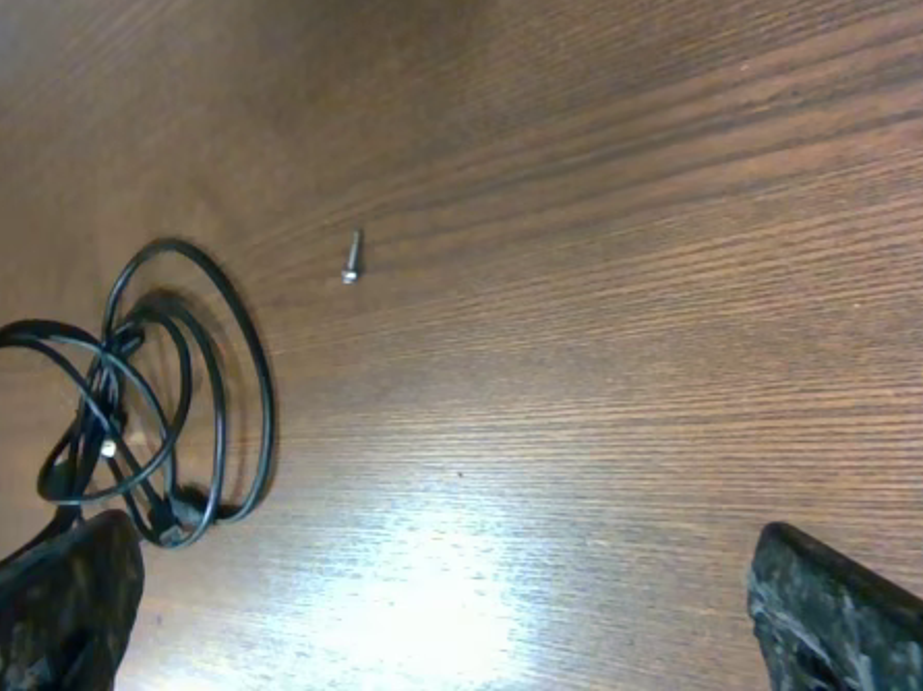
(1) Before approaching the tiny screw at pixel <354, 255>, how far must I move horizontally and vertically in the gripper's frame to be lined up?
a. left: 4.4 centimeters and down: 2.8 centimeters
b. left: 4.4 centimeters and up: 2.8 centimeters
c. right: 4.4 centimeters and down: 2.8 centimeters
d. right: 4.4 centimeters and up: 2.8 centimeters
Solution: a
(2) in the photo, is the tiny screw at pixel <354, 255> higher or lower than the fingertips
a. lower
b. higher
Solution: b
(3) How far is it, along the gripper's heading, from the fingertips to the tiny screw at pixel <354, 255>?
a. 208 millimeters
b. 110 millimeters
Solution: a
